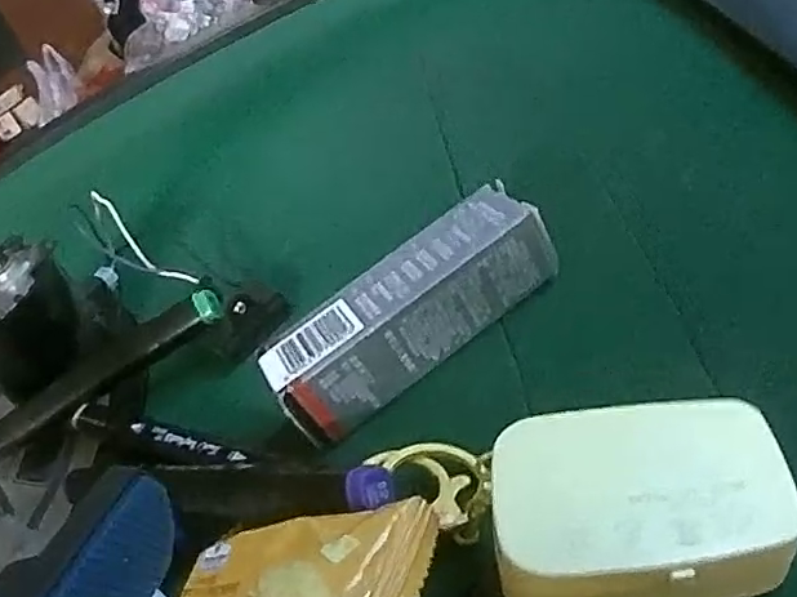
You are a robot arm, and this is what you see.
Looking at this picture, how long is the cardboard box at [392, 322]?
About 9.4 centimetres.
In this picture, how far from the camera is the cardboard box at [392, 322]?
About 22.9 centimetres.
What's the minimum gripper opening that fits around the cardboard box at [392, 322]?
About 3.5 centimetres.
